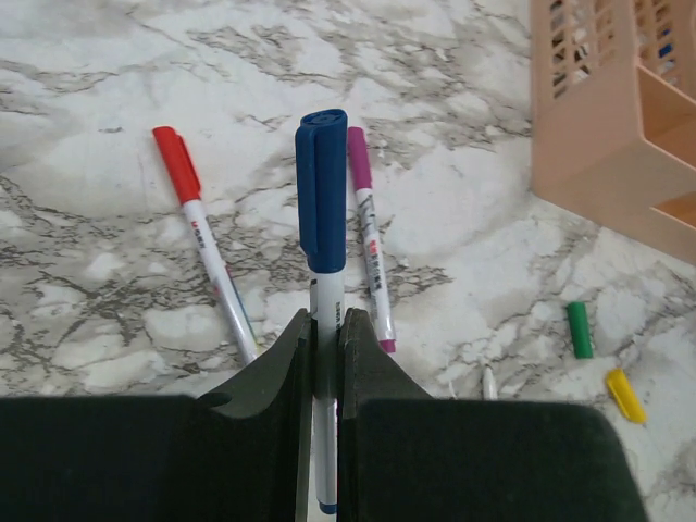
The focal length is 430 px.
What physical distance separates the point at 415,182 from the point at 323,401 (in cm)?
19.7

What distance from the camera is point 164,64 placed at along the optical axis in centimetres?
23.7

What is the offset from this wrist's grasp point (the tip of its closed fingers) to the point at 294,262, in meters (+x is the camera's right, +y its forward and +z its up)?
(-0.025, 0.091, 0.021)

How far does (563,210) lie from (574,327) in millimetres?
100

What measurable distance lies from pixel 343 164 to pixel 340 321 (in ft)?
0.156

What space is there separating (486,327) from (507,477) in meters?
0.269

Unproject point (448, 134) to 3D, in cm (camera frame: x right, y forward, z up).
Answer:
(7.2, 31.8, 9.9)

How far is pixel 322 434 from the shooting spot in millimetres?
134

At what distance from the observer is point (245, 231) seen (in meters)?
0.232

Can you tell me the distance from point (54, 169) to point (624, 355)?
40.3cm

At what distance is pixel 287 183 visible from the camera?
251mm

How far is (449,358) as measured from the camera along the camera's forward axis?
0.877 ft

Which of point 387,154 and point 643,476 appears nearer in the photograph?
point 643,476

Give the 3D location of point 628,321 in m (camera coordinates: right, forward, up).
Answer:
(0.230, 0.351, -0.045)

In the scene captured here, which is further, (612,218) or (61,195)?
(612,218)

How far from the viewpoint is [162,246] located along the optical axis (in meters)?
0.212

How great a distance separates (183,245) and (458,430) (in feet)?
0.682

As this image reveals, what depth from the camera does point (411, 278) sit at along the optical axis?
0.887 ft

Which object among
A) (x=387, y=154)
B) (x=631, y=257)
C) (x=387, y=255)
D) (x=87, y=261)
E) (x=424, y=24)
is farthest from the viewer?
(x=631, y=257)

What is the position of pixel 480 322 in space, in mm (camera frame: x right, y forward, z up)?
(86, 285, -37)

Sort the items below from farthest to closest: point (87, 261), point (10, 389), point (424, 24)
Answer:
point (424, 24)
point (87, 261)
point (10, 389)

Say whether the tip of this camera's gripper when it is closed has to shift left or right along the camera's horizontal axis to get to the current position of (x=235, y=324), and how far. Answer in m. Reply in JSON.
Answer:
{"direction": "left", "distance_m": 0.050}

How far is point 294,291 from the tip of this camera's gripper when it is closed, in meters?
0.090

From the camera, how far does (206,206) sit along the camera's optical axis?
0.744 ft

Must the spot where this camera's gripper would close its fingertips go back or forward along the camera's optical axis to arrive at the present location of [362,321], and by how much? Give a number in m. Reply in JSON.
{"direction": "back", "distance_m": 0.020}

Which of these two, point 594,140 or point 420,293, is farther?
point 594,140

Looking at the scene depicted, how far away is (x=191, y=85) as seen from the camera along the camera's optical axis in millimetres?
241
